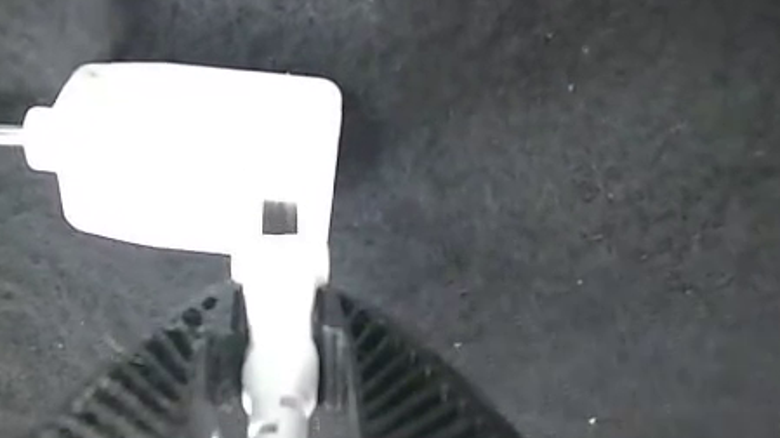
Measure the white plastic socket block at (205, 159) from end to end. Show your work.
Actual size ≈ 5.6 cm
Opposite edges: (24, 142), (334, 172)
Size in pixels = √((334 − 24)² + (172 − 142)²) = 311 px
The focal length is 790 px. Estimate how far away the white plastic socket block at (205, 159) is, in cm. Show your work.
Distance from the camera = focal length × actual size / size in pixels = 790 × 5.6 / 311 = 14.2 cm
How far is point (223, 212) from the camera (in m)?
0.144
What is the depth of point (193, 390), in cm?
10.3
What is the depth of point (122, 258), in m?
0.175
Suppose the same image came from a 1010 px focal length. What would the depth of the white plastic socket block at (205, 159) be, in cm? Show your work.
Distance from the camera = focal length × actual size / size in pixels = 1010 × 5.6 / 311 = 18.2 cm
